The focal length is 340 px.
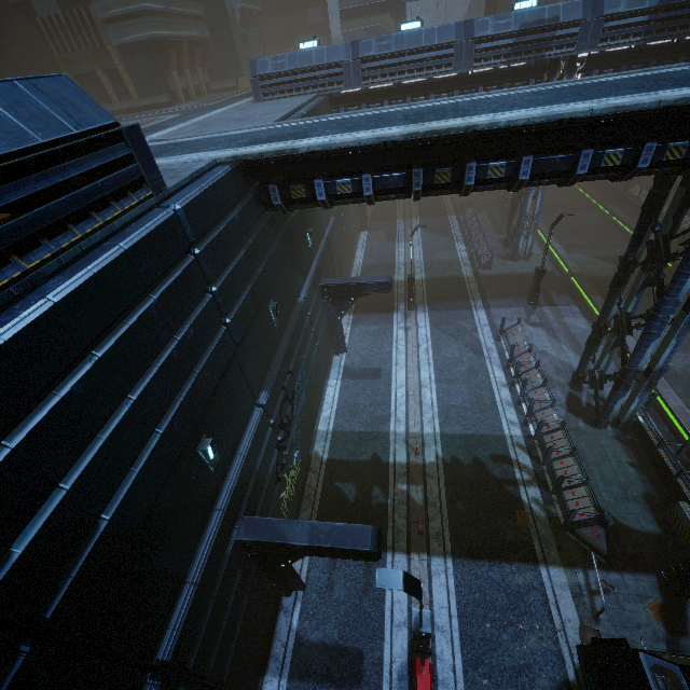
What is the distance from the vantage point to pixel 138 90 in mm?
28531

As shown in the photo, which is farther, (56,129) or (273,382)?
(273,382)

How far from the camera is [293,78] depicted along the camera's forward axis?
19.9 meters

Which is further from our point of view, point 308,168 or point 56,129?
point 308,168

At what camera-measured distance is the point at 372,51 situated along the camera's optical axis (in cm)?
1880

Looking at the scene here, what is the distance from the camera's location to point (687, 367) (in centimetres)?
1800

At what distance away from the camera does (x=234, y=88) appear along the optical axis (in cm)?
3525

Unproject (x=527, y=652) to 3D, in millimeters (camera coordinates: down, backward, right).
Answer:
(8852, -9922, 5255)

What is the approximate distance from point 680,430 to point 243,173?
20.4 meters

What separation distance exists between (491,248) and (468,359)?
1354 cm

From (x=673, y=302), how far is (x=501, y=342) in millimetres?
9186

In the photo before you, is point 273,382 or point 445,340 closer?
point 273,382

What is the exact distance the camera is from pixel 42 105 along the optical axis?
16.6ft

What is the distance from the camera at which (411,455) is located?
1509cm

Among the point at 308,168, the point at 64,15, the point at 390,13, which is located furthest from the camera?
the point at 390,13

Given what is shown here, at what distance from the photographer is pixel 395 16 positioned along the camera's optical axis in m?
36.2

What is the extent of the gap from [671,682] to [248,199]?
16151mm

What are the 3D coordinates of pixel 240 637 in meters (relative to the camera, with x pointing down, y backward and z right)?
(7.50, -8.84, -2.67)

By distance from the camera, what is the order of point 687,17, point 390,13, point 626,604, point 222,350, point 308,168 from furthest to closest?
point 390,13
point 687,17
point 626,604
point 308,168
point 222,350

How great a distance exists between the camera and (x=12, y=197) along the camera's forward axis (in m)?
4.32

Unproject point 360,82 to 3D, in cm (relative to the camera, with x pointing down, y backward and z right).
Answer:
(-1491, -1959, 89)

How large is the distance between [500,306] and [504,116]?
15.7 meters

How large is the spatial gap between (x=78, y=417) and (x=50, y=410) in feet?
1.32
